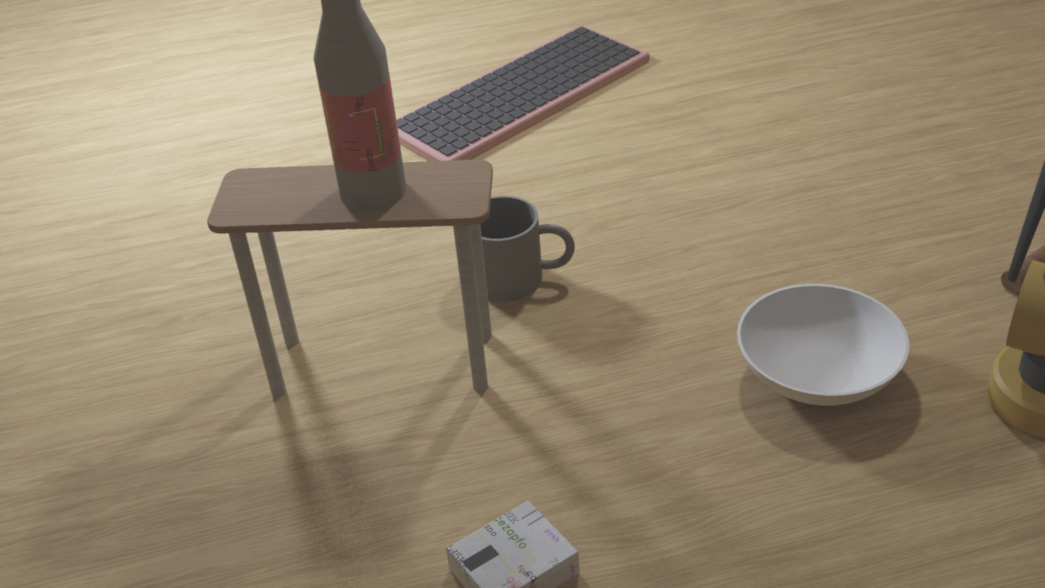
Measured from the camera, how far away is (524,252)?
1269 millimetres

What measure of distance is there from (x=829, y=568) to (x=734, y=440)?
158 mm

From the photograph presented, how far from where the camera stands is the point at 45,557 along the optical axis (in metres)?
1.07

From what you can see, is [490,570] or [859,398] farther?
[859,398]

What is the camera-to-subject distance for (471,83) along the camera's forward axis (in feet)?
5.34

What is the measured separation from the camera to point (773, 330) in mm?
1213

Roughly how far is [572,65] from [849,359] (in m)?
0.64

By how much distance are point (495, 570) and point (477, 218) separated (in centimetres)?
29.7

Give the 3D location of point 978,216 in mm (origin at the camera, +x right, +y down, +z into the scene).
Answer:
(503, -85, 1361)

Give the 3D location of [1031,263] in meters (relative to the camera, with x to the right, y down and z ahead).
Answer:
(0.443, -0.026, 1.072)

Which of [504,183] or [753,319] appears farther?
[504,183]

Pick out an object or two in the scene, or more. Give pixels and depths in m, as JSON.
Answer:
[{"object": "keyboard", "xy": [516, 95], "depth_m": 1.596}, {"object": "box", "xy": [514, 553], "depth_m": 1.007}]

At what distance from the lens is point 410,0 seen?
1865mm

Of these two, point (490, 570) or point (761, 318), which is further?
point (761, 318)

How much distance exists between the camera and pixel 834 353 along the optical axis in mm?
1201

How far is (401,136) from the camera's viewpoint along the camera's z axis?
1542 mm

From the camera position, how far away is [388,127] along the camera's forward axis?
3.423 ft

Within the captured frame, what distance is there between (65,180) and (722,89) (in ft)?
2.76
